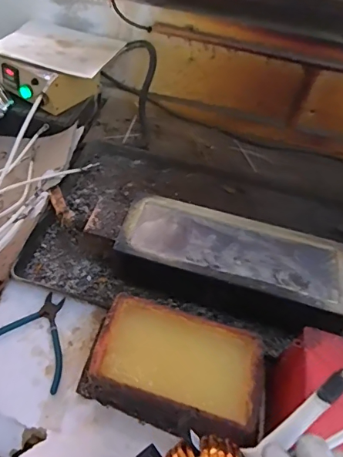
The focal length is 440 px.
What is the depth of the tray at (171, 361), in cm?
57.0
